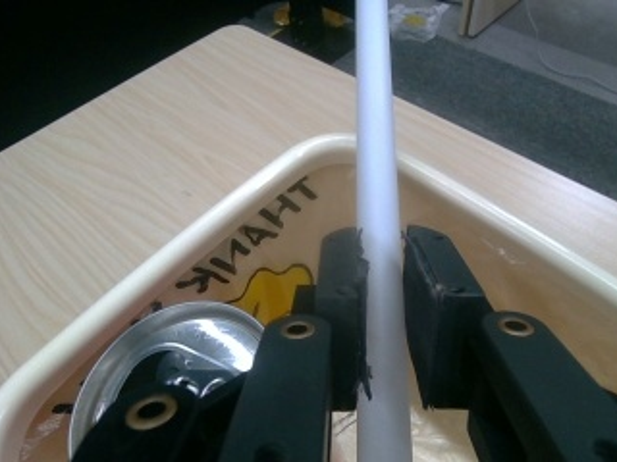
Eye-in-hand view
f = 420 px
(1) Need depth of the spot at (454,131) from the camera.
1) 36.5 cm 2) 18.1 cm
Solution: 1
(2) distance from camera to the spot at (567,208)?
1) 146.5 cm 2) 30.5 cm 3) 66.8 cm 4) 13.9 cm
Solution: 2
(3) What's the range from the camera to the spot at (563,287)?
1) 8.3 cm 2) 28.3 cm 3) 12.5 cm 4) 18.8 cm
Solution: 3
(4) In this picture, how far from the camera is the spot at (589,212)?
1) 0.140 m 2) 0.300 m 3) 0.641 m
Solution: 2
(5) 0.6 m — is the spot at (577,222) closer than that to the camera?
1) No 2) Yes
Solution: 2
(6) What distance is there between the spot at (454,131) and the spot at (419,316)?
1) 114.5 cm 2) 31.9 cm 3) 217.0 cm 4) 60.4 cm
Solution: 2
